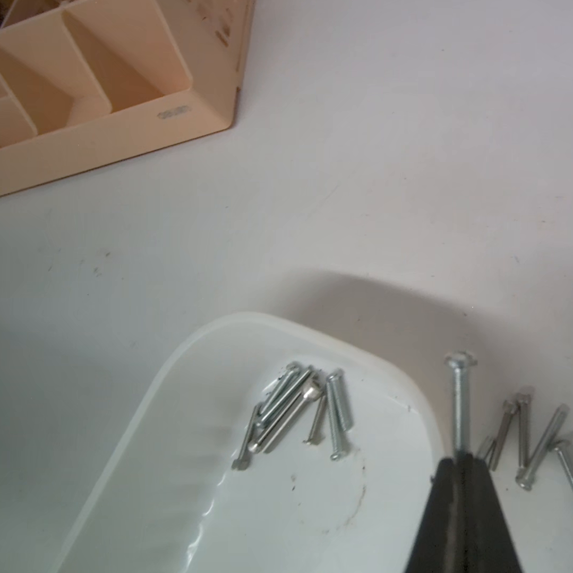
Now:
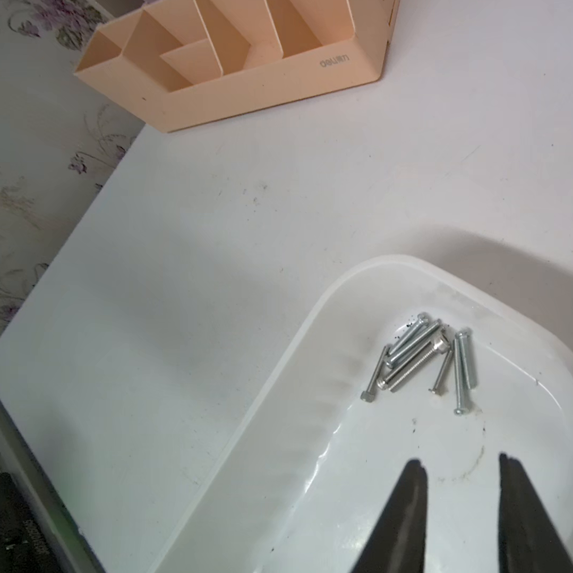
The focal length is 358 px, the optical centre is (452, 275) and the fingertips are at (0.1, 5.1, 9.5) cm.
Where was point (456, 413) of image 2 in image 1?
[333, 459]
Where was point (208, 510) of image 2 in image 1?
out of view
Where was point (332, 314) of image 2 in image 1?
[179, 389]
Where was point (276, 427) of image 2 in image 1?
[125, 527]
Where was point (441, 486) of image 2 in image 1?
[325, 539]
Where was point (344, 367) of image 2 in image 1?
[210, 439]
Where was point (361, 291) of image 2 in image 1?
[211, 356]
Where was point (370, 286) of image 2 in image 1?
[220, 349]
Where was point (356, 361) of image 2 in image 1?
[224, 430]
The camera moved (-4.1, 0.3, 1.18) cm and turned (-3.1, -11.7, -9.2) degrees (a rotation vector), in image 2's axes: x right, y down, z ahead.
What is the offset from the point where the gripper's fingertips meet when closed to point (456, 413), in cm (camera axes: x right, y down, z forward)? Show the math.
Same point in image 1: (333, 459)
Lens distortion: small
Corrected for the turn = (333, 459) rotated by (3.1, 11.7, 9.2) degrees = (388, 413)
Disparity in x = 388 - 456 = -68 px
Pixels from centre = 388 - 452 = -64 px
Depth = (focal length × move right - pixels from centre × move ahead) / disparity = (358 × (-4.1) - (-64) × 1.18) / (-68) = (-1467.8 - (-75.52)) / (-68) = -1392.28 / (-68) = 20.5 cm
Right of the camera ≈ 0.2 cm
Down from the camera ≈ 7.4 cm
Offset = (right, down, depth) - fingertips = (0.2, 7.4, 20.5) - (0.1, 5.1, 9.5) = (0.1, 2.3, 11.0) cm
Would the fingertips close on that exact spot? no
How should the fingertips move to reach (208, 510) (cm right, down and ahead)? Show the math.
Same point in image 1: out of view, so can't triangulate
Depth ≈ 20.1 cm
Right of the camera ≈ -13.7 cm
Down from the camera ≈ 12.4 cm
Offset = (right, down, depth) - fingertips = (-13.7, 12.4, 20.1) - (0.1, 5.1, 9.5) = (-13.8, 7.3, 10.6) cm
Would the fingertips close on that exact spot? no
